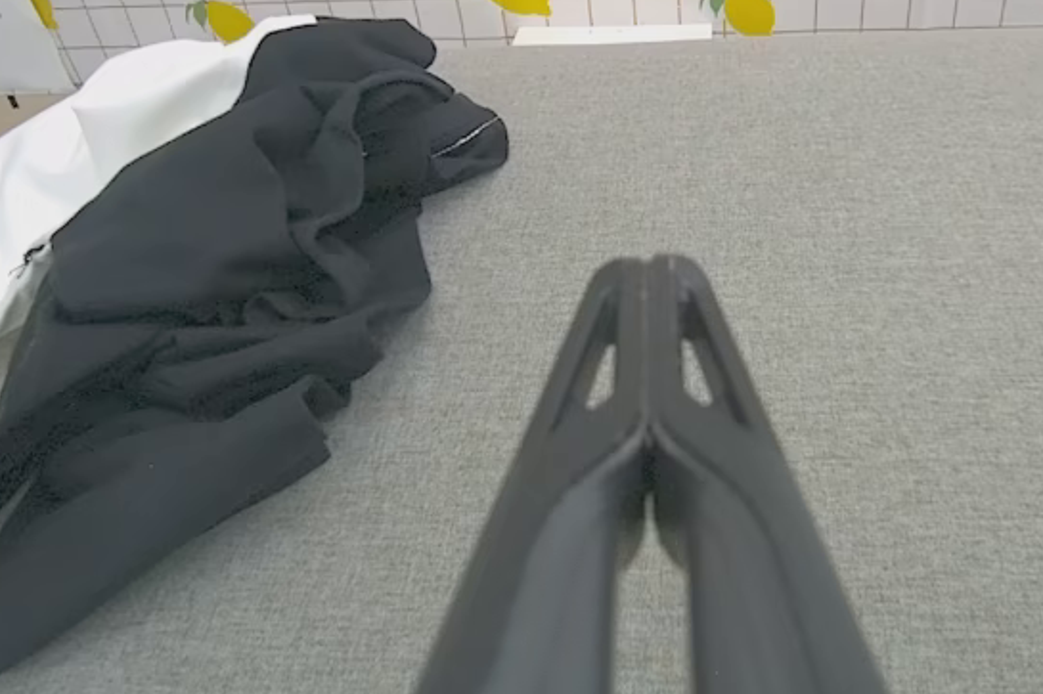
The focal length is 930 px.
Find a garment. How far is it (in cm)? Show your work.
Position in the image: (236, 270)
Edge pixels: (37, 302), (309, 471)
Span in pixels = √((309 - 37)² + (471 - 302)²) = 320 px
Actual span ≈ 9.4 cm
Distance from the camera = focal length · actual span / span in pixels = 930 · 9.4 / 320 = 27.3 cm
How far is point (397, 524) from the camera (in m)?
0.26
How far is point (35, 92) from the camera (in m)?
1.10
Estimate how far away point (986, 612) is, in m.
0.23
